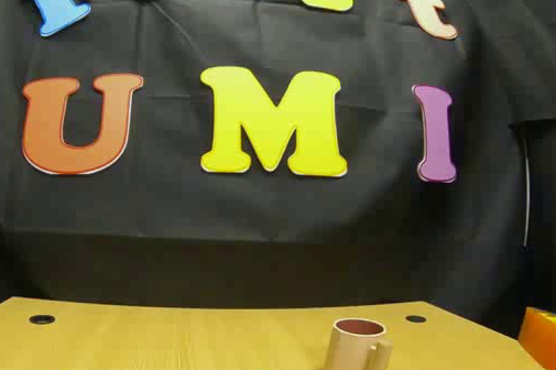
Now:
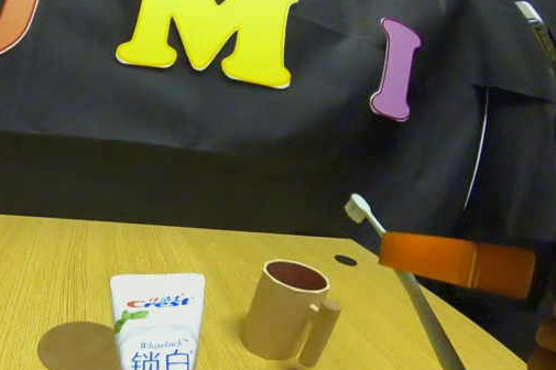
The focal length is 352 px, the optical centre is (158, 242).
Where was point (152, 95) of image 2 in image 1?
[235, 197]
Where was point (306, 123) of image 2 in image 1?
[366, 204]
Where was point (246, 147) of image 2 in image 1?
[318, 232]
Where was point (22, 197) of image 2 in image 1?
[134, 288]
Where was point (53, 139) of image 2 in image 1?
[158, 238]
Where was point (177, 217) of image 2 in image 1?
[267, 299]
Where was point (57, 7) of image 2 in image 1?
[145, 120]
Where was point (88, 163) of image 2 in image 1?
[189, 257]
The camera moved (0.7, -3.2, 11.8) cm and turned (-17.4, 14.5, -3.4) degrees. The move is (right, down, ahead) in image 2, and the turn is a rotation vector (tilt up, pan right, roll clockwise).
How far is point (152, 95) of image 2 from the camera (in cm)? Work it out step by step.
In image 1: (235, 197)
Lens distortion: too large to triangulate
Depth: about 58.8 cm
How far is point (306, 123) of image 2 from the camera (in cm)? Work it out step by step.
In image 1: (366, 204)
Lens distortion: too large to triangulate
Depth: about 64.4 cm
